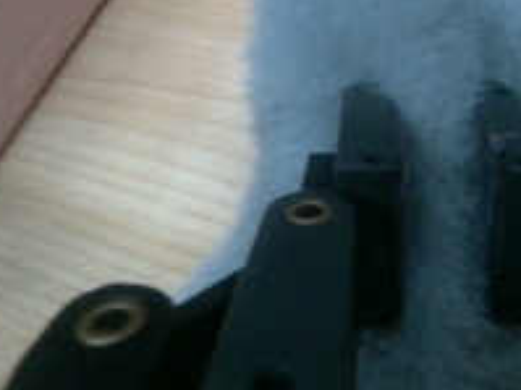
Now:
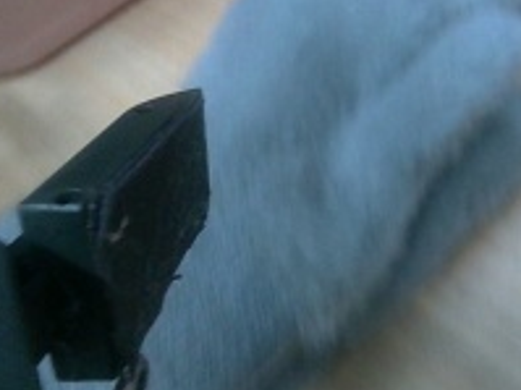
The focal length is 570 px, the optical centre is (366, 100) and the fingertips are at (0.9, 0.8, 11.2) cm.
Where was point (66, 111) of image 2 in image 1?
[40, 251]
